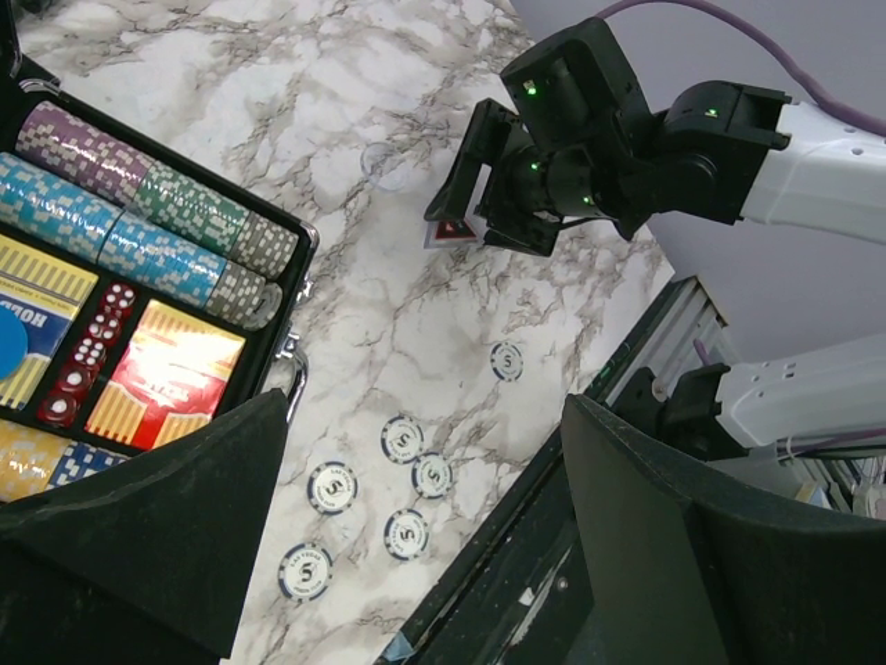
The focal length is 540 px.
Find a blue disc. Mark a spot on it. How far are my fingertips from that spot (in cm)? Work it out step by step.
Where the fingertips would meet: at (423, 407), depth ≈ 14.9 cm
Blue disc: at (6, 347), depth ≈ 29.6 cm
Forward = object depth - fingertip depth = 29.6 - 14.9 = 14.7 cm
Right of the fingertips ≈ -23.7 cm
Down from the fingertips ≈ -1.4 cm
Straight-line distance = √(forward² + right² + down²) = √(14.7² + (-23.7)² + (-1.4)²) = 27.9 cm
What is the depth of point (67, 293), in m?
0.327
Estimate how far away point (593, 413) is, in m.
0.123
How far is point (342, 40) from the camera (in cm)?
53.1
